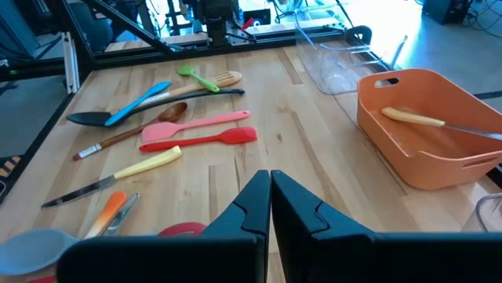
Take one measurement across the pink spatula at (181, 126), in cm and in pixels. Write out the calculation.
Physical span ≈ 20.7 cm
Opposite edges: (142, 135), (248, 111)
Span in the image = √((248 - 142)² + (135 - 111)²) = 109 px
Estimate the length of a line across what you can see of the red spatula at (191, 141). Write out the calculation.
Physical span ≈ 20.8 cm
Opposite edges: (139, 149), (256, 132)
Span in the image = √((256 - 139)² + (149 - 132)²) = 118 px
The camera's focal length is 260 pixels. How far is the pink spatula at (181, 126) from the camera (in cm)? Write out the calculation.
Distance from the camera = focal length · physical span / span in the image = 260 · 20.7 / 109 = 49.4 cm
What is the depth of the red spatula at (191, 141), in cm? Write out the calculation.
Distance from the camera = focal length · physical span / span in the image = 260 · 20.8 / 118 = 45.8 cm
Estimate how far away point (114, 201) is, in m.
0.352
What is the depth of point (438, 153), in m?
0.398
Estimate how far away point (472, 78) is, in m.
2.087
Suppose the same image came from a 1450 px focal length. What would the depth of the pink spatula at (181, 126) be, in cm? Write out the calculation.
Distance from the camera = focal length · physical span / span in the image = 1450 · 20.7 / 109 = 275.4 cm
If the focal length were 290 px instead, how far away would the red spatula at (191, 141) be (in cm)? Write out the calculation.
Distance from the camera = focal length · physical span / span in the image = 290 · 20.8 / 118 = 51.1 cm
